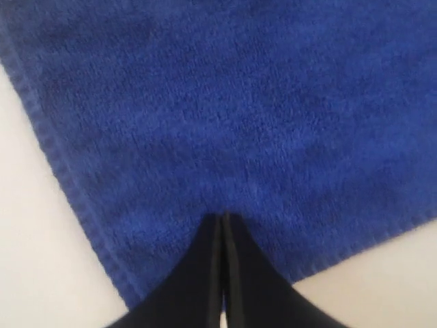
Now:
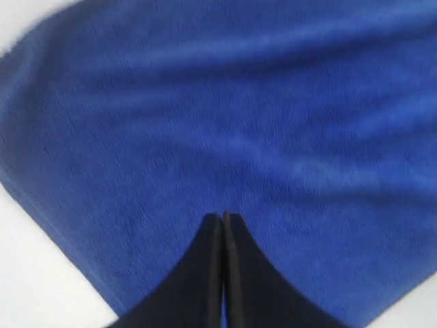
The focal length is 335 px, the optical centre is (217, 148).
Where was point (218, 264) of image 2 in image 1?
on the gripper
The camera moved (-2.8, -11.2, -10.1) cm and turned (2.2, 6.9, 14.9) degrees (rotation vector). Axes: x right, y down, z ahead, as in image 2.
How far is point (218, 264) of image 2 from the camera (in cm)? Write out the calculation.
In image 1: it moves with the camera, so can't triangulate
Depth by eye: about 8.6 cm
